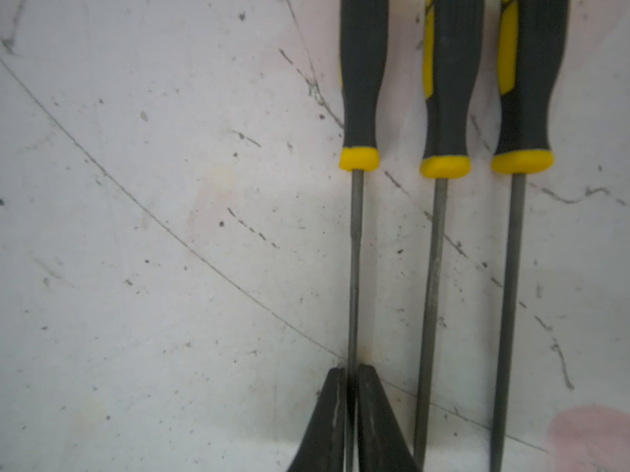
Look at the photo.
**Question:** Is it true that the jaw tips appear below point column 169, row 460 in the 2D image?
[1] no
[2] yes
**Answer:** 1

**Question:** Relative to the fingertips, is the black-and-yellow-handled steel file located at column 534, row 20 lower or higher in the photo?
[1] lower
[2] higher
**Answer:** 2

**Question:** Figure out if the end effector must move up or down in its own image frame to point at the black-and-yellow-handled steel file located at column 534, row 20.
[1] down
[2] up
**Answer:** 2

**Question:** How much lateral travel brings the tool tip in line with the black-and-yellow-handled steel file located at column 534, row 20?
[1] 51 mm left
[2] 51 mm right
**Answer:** 2

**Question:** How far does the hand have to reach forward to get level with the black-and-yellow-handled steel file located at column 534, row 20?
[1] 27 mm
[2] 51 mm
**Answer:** 1

